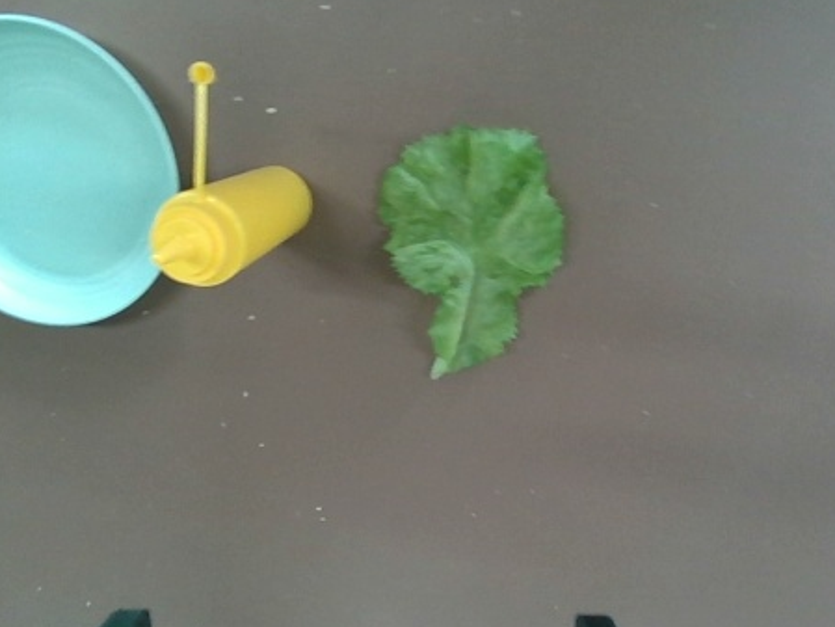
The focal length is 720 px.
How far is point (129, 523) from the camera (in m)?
0.588
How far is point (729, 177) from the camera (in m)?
0.446
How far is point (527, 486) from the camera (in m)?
0.536
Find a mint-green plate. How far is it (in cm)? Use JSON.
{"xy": [30, 151], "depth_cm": 48.5}
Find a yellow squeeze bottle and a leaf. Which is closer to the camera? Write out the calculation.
Yellow squeeze bottle: at (229, 222), depth ≈ 35.1 cm
Leaf: at (469, 209), depth ≈ 46.0 cm
Compare the depths: 35.1 < 46.0
Closer to the camera: yellow squeeze bottle
